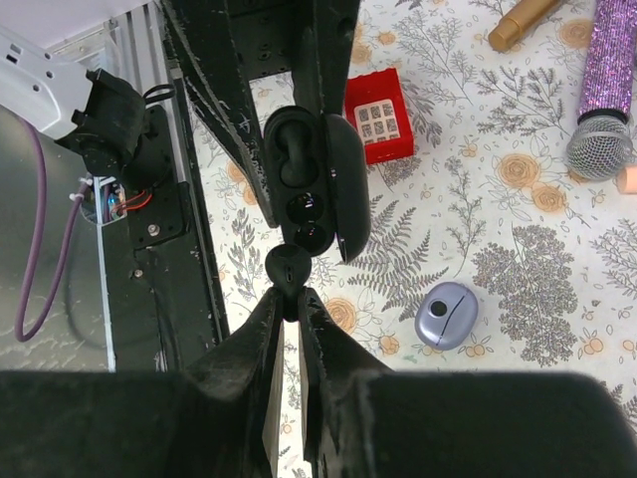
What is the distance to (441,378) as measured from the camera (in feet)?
0.109

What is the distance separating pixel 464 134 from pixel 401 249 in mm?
146

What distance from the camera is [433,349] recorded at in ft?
1.335

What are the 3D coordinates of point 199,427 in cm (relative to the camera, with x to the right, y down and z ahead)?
(-1.0, 1.7, 3.7)

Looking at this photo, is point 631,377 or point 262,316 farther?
point 631,377

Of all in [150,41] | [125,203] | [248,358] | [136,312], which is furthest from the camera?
[150,41]

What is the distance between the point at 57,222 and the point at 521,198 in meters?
0.557

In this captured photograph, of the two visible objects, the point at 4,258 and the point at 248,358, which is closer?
the point at 248,358

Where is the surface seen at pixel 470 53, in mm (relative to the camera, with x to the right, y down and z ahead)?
(175, -215, 510)

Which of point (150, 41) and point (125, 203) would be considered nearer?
point (125, 203)

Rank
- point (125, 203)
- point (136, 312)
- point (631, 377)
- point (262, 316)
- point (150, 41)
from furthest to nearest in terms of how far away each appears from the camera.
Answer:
point (150, 41)
point (125, 203)
point (136, 312)
point (631, 377)
point (262, 316)

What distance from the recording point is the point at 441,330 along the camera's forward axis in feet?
1.266

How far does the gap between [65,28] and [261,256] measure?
20.64 inches

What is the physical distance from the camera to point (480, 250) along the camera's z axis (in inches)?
16.94

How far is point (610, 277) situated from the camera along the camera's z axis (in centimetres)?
40.0

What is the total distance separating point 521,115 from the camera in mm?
471

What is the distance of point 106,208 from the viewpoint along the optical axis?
0.538 meters

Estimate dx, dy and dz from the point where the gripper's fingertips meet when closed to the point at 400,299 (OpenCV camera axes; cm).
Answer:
(9.0, 3.9, 28.0)

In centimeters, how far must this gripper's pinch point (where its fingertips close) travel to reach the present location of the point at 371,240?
31.4

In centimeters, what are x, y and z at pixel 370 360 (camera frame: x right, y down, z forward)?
(1.0, 2.4, 8.4)

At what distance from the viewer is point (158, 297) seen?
1.565 ft

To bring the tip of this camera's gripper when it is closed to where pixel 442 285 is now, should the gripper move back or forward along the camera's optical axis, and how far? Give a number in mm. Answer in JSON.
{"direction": "forward", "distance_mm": 257}

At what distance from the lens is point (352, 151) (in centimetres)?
16.2

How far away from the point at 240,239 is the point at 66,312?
232mm

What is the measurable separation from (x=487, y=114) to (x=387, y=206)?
0.493 feet

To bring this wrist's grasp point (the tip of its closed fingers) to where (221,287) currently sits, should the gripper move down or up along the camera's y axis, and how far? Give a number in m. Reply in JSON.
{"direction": "down", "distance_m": 0.033}

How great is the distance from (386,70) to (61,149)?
45.7cm
